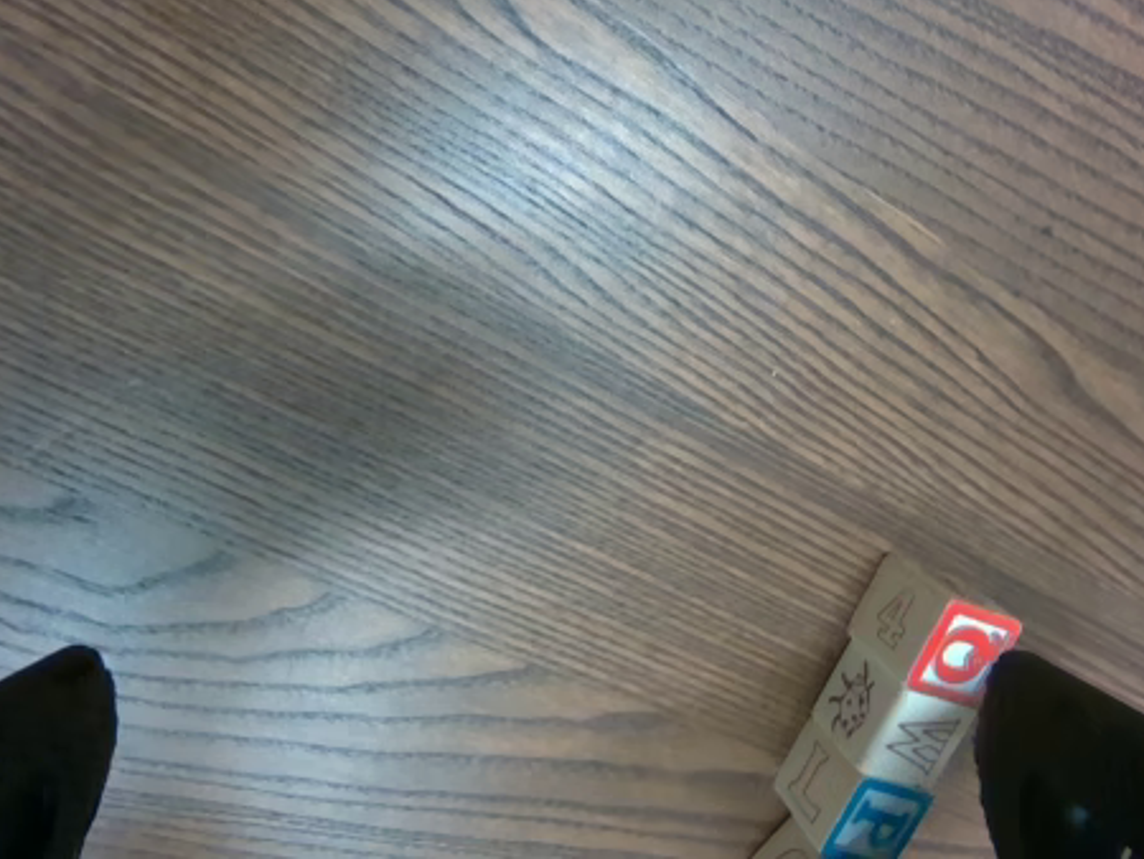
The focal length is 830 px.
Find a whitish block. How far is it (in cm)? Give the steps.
Location: (929, 634)
Edges: (903, 684), (952, 595)
Apparent span = √((952 − 903)² + (684 − 595)²) = 102 px
Real span ≈ 3.0 cm
Depth = focal length × real span ÷ apparent span = 830 × 3.0 ÷ 102 = 24.4 cm
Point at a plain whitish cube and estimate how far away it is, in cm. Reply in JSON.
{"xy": [896, 730], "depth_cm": 24.2}
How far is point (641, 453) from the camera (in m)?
0.232
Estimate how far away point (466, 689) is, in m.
0.243
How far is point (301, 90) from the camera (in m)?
0.188
